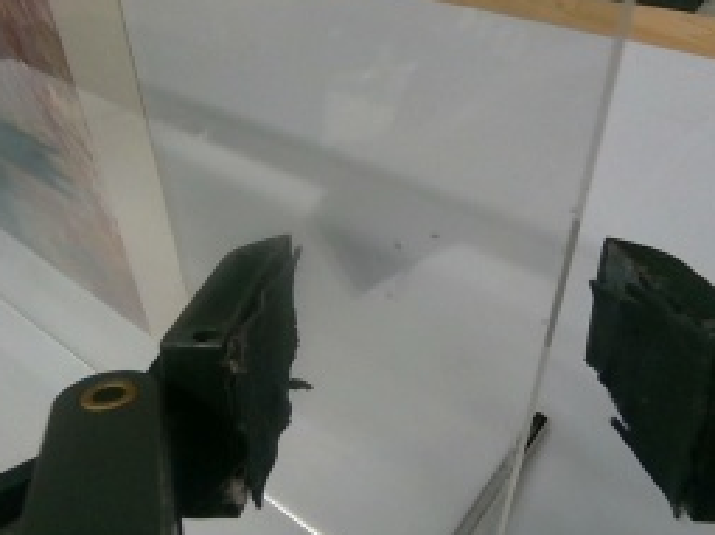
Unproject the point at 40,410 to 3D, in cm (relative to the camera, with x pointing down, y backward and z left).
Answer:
(5.4, -23.4, 11.9)

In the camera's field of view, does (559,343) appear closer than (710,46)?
Yes

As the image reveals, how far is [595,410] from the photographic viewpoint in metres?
0.202

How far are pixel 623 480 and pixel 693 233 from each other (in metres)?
0.115

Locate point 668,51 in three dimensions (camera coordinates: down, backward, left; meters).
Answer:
(-0.120, -0.329, -0.174)

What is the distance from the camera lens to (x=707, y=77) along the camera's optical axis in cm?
30.9

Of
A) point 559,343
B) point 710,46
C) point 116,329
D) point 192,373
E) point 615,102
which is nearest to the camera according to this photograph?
point 192,373

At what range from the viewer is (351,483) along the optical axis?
0.637 feet

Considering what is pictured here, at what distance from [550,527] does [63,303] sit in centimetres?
21.5

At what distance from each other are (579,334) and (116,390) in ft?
0.612

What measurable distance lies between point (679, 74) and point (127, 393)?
0.336 metres

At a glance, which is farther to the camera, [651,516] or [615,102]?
[615,102]

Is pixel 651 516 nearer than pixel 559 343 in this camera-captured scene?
Yes

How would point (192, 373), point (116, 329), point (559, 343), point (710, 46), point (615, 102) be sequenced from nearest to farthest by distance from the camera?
point (192, 373), point (559, 343), point (116, 329), point (615, 102), point (710, 46)

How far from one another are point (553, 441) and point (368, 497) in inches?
2.47

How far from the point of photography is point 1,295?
27.8 centimetres

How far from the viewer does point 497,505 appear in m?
0.185

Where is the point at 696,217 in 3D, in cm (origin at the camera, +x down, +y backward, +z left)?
(-2.1, -25.1, -14.4)

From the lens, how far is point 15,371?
24.9cm

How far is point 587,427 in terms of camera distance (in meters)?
0.199

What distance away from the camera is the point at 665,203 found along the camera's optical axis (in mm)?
259

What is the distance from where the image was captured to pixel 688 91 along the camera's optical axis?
30.5 cm
